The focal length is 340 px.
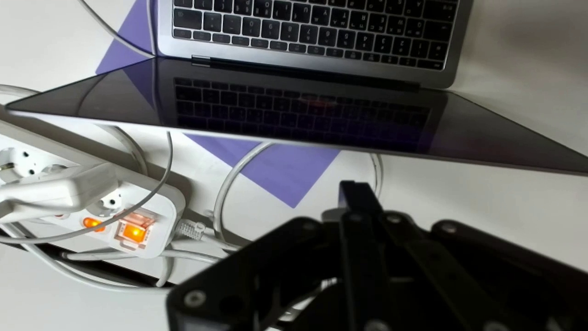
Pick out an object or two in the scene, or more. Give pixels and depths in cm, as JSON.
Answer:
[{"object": "keyboard", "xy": [312, 33], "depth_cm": 33.4}]

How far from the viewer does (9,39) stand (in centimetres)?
33.8

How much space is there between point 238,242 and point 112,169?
16.4 centimetres

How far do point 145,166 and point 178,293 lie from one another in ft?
1.05

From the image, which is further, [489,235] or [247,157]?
[247,157]

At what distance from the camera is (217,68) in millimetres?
323

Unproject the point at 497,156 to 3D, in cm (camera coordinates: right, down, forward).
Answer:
(10.7, -0.6, 17.8)

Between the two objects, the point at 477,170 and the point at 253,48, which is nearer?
the point at 253,48

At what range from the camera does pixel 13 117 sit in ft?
1.18

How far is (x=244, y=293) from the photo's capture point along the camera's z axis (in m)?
0.09

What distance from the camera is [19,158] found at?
33.9 centimetres

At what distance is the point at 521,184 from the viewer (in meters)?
0.40

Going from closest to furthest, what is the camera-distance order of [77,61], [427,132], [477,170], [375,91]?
[427,132]
[375,91]
[77,61]
[477,170]

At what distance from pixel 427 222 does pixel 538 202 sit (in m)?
0.13

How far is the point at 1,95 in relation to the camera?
35.3 cm

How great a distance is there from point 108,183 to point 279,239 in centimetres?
25.9

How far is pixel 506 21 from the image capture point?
347 mm

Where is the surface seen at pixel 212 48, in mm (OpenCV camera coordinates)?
(-82, -119, 336)
